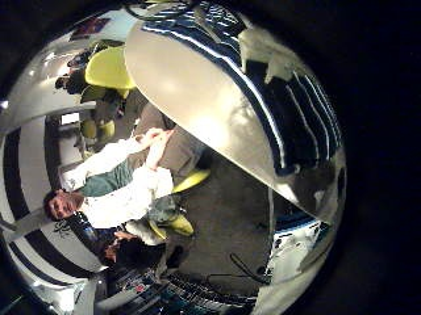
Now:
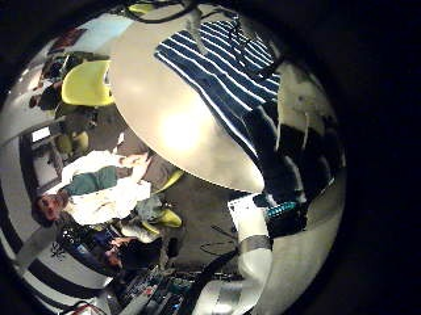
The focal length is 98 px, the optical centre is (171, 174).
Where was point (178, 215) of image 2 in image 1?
[191, 224]
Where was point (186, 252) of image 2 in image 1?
[188, 265]
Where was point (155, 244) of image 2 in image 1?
[158, 249]
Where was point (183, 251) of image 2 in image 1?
[186, 263]
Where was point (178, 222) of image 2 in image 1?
[189, 230]
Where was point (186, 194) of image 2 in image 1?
[205, 203]
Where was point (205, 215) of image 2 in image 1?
[222, 231]
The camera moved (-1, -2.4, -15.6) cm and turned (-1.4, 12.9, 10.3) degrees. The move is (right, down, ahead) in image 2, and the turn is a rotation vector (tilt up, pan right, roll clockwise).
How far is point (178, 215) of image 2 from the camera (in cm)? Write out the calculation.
Match in image 1: (191, 224)
Lens distortion: small
Corrected for the turn = (191, 224) rotated by (1.4, -12.9, -10.3) degrees = (177, 217)
Disparity in y = 217 - 215 = 2 px, too small to triangulate
Depth by eye ≈ 150.8 cm
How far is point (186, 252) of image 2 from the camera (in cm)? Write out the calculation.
Match in image 1: (188, 265)
Lens distortion: too large to triangulate
Depth by eye ≈ 197.8 cm
